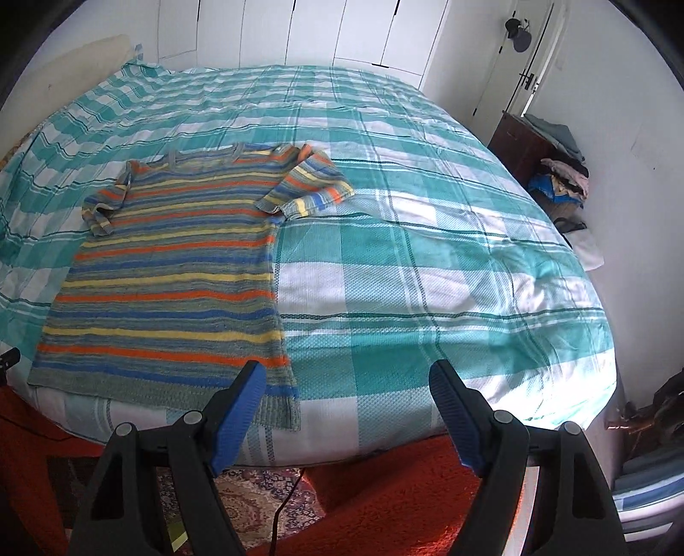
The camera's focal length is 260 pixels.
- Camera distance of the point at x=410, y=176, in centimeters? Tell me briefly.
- Measured from the camera, the point at x=410, y=176 is 48.2 centimeters away.
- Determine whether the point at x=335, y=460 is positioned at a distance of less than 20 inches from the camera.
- Yes
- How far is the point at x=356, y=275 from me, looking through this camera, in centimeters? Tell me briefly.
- The point at x=356, y=275 lies at roughly 32.4 centimeters from the camera.
